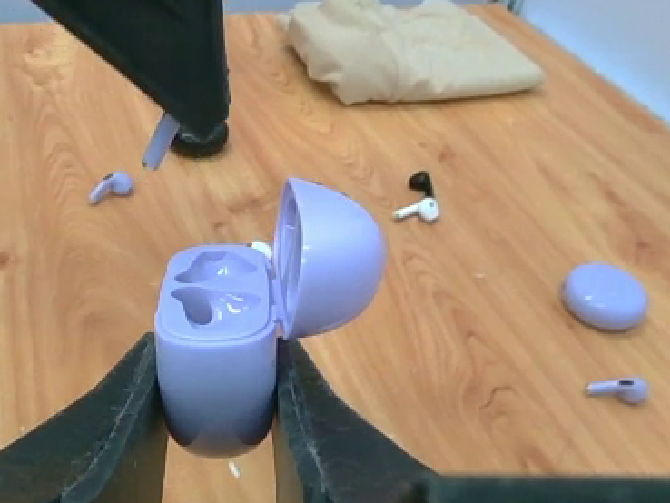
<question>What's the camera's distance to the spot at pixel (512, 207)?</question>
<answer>54.3 centimetres</answer>
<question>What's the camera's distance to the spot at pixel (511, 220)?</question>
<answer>52.9 centimetres</answer>
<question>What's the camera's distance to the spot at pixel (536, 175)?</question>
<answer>58.5 centimetres</answer>
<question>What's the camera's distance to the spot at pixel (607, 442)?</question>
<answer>38.8 centimetres</answer>
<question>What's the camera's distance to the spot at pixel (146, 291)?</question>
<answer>41.1 centimetres</answer>
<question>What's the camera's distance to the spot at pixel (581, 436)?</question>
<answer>38.8 centimetres</answer>
